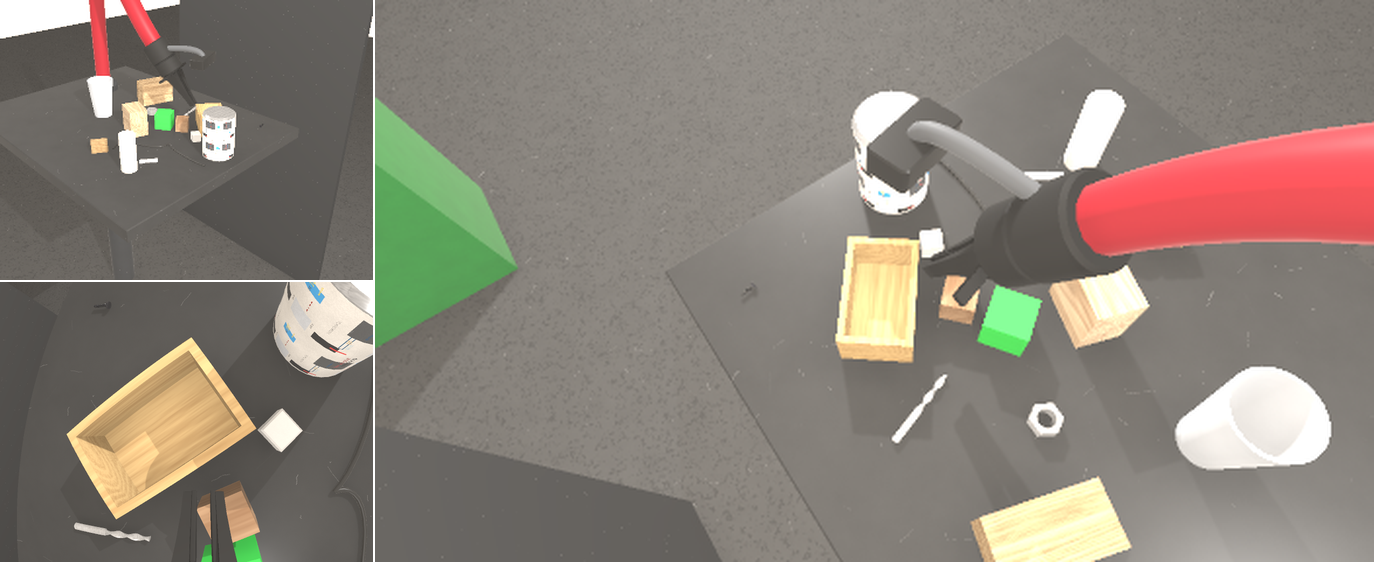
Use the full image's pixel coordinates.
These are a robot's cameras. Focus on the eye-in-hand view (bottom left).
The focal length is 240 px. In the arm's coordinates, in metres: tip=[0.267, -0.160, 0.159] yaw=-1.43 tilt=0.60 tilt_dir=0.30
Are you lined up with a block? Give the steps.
Block: pixel (235, 512)
Spot straight below the gripper: (213, 472)
Error right in the image ≈ 0.015 m
Error up in the image ≈ -0.020 m
Image right, in the arm's axes = (cos(yaw), sin(yaw)) = (cos(-1.43), sin(-1.43)) = (0.140, -0.990)
Image up, in the arm's axes = (-sin(yaw), cos(yaw)) = (0.990, 0.140)
Move = error right × image right + error up × image up = 0.015 × (0.140, -0.990) + (-0.020) × (0.990, 0.140) = (-0.018, -0.018) m
New position = tip + move = (0.267, -0.160) + (-0.018, -0.018) = (0.249, -0.178) m
Distance to move = √((-0.018)² + (-0.018)²) = 0.025 m
Lined up (within 0.02 m)? 0.025 ≥ 0.02, so no
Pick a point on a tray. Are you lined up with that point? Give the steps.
Tray: pixel (158, 429)
Spot straight below the gripper: (213, 472)
Error right in the image ≈ -0.043 m
Error up in the image ≈ 0.034 m
Image right, in the arm's axes = (cos(yaw), sin(yaw)) = (cos(-1.43), sin(-1.43)) = (0.140, -0.990)
Image up, in the arm's axes = (-sin(yaw), cos(yaw)) = (0.990, 0.140)
Move = error right × image right + error up × image up = -0.043 × (0.140, -0.990) + 0.034 × (0.990, 0.140) = (0.028, 0.047) m
New position = tip + move = (0.267, -0.160) + (0.028, 0.047) = (0.295, -0.113) m
Distance to move = √(0.028² + 0.047²) = 0.055 m
Lined up (within 0.02 m)? 0.055 ≥ 0.02, so no
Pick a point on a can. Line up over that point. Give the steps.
Can: pixel (347, 321)
Spot straight below the gripper: (213, 472)
Error right in the image ≈ 0.066 m
Error up in the image ≈ 0.080 m
Image right, in the arm's axes = (cos(yaw), sin(yaw)) = (cos(-1.43), sin(-1.43)) = (0.140, -0.990)
Image up, in the arm's axes = (-sin(yaw), cos(yaw)) = (0.990, 0.140)
Move = error right × image right + error up × image up = 0.066 × (0.140, -0.990) + 0.080 × (0.990, 0.140) = (0.088, -0.054) m
New position = tip + move = (0.267, -0.160) + (0.088, -0.054) = (0.355, -0.214) m
Distance to move = √(0.088² + (-0.054)²) = 0.103 m
Lined up already (within 0.02 m)? 0.103 ≥ 0.02, so no
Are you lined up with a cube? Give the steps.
Cube: pixel (279, 430)
Spot straight below the gripper: (213, 472)
Error right in the image ≈ 0.046 m
Error up in the image ≈ 0.032 m
Image right, in the arm's axes = (cos(yaw), sin(yaw)) = (cos(-1.43), sin(-1.43)) = (0.140, -0.990)
Image up, in the arm's axes = (-sin(yaw), cos(yaw)) = (0.990, 0.140)
Move = error right × image right + error up × image up = 0.046 × (0.140, -0.990) + 0.032 × (0.990, 0.140) = (0.038, -0.041) m
New position = tip + move = (0.267, -0.160) + (0.038, -0.041) = (0.305, -0.201) m
Distance to move = √(0.038² + (-0.041)²) = 0.056 m
Lined up (within 0.02 m)? 0.056 ≥ 0.02, so no
